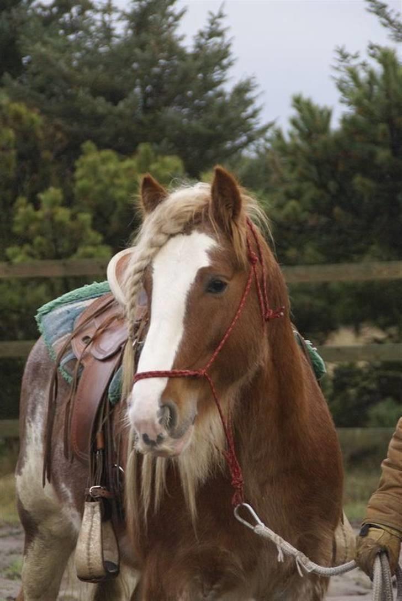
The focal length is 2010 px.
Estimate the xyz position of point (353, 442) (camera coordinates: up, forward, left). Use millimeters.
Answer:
(-986, 13909, -1055)

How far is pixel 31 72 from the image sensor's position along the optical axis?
781 inches

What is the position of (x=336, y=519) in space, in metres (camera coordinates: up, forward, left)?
(-0.71, 6.50, -0.44)

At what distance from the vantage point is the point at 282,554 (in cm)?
592

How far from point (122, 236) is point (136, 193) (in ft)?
3.57

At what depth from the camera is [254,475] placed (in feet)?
20.1

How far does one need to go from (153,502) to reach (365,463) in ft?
30.6

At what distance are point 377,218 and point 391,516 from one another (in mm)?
9638

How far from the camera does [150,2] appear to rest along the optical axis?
64.9ft

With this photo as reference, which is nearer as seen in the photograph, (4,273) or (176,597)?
(176,597)

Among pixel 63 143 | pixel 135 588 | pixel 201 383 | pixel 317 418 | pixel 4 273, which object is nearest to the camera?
pixel 201 383

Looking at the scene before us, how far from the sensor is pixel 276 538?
587 centimetres

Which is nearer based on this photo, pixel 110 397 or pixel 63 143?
pixel 110 397

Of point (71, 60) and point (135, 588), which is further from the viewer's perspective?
point (71, 60)

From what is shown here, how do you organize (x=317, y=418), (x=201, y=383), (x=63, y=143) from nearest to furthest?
(x=201, y=383) < (x=317, y=418) < (x=63, y=143)

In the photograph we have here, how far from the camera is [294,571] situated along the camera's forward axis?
621cm

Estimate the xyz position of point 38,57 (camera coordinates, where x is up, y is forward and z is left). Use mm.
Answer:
(2312, 19111, 1544)

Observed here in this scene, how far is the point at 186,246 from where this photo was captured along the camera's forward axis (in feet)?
18.5

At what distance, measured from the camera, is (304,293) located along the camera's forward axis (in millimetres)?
15463

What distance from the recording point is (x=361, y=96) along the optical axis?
1506 cm

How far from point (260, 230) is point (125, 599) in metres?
1.96

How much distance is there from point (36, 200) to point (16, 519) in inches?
171

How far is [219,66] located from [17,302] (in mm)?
5079
